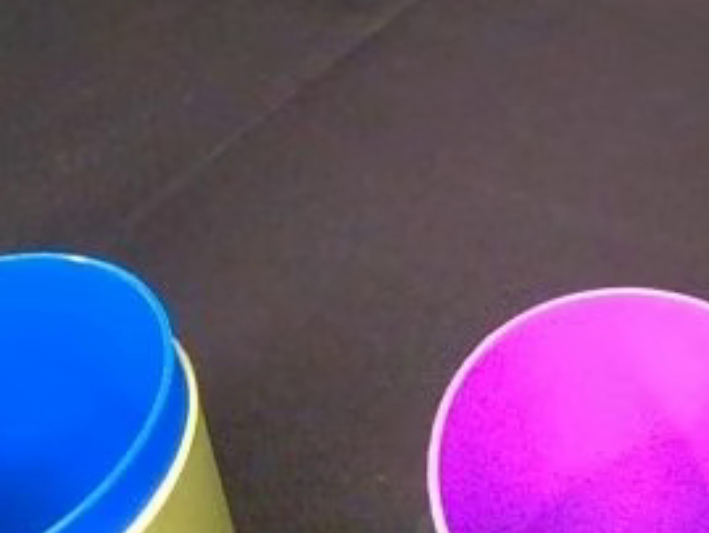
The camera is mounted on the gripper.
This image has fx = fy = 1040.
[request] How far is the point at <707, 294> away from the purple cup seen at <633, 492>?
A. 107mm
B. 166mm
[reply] A
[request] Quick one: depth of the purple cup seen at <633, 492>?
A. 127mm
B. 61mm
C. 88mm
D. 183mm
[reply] D
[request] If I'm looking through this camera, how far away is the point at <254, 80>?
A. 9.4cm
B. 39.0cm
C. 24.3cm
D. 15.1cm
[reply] B
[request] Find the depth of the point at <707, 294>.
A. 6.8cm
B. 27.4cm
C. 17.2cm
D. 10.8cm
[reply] B
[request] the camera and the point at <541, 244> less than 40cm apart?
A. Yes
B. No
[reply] A
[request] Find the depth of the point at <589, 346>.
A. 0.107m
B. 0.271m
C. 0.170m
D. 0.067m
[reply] C
